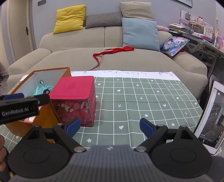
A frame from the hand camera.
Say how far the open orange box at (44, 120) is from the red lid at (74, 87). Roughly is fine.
13 centimetres.
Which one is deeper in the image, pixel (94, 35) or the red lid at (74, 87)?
Pixel (94, 35).
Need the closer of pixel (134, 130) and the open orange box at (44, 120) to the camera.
The open orange box at (44, 120).
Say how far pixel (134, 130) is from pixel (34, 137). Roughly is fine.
29 centimetres.
